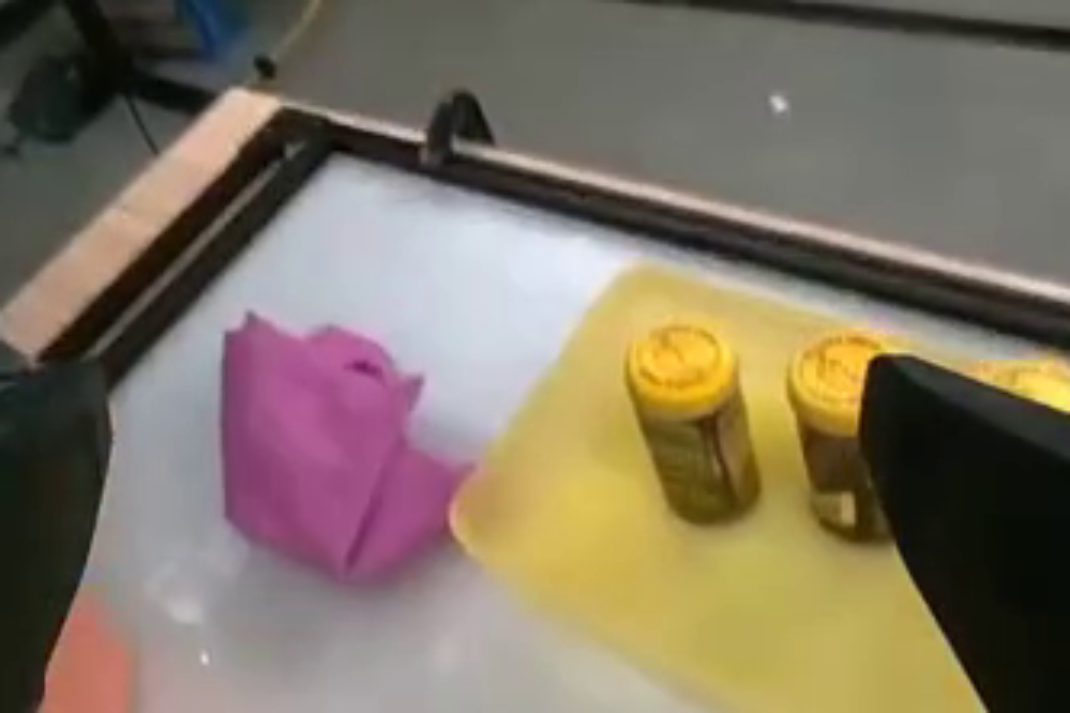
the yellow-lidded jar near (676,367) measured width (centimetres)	4.6
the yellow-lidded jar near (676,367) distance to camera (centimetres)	46.8
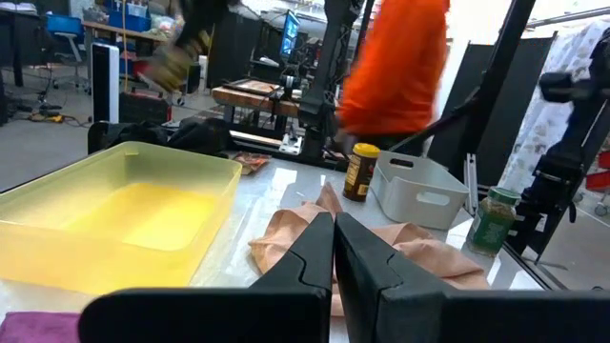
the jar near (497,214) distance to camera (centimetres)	48.7
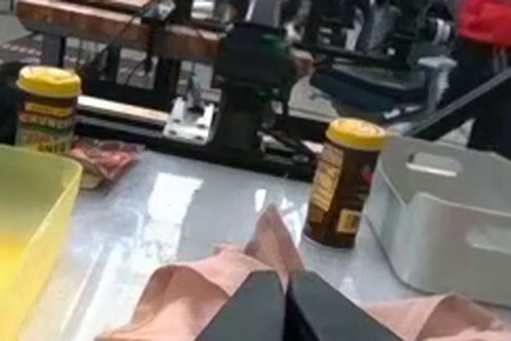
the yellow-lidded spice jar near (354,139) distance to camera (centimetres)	58.7
